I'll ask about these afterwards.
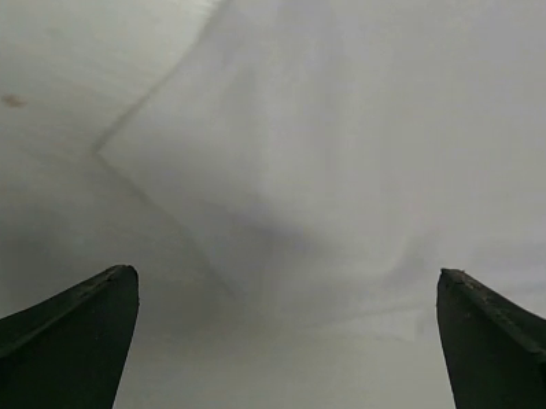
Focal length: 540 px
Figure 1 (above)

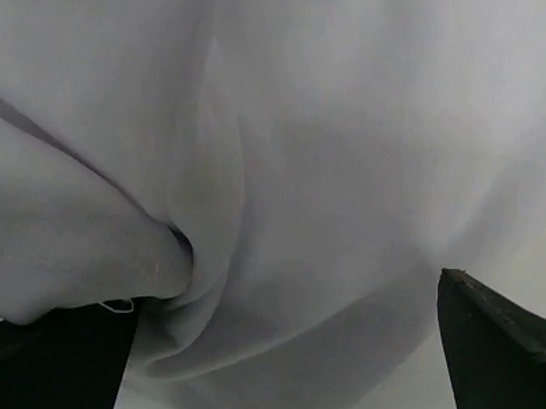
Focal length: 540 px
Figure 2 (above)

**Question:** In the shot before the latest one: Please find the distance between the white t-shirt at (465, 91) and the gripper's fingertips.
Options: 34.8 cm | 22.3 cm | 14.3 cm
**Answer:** 14.3 cm

